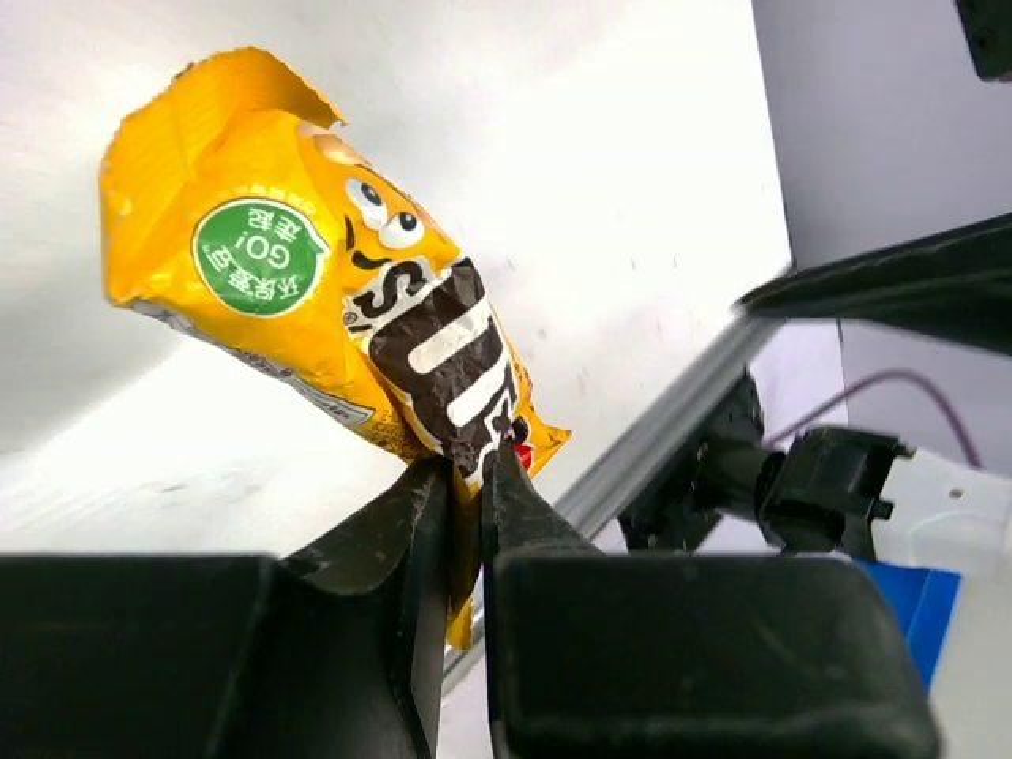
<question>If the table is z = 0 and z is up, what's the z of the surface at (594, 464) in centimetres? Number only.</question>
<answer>0.0</answer>
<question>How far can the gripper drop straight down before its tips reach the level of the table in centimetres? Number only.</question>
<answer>16.0</answer>
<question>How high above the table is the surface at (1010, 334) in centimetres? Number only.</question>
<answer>24.8</answer>
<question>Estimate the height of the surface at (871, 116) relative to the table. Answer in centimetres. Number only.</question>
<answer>6.2</answer>
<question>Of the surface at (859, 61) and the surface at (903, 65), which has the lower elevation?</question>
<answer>surface at (859, 61)</answer>
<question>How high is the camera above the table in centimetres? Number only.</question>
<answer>27.3</answer>
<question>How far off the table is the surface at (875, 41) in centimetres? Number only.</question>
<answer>7.1</answer>
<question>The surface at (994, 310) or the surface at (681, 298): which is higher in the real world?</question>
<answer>surface at (994, 310)</answer>
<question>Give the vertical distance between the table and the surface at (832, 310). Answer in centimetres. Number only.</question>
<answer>22.4</answer>
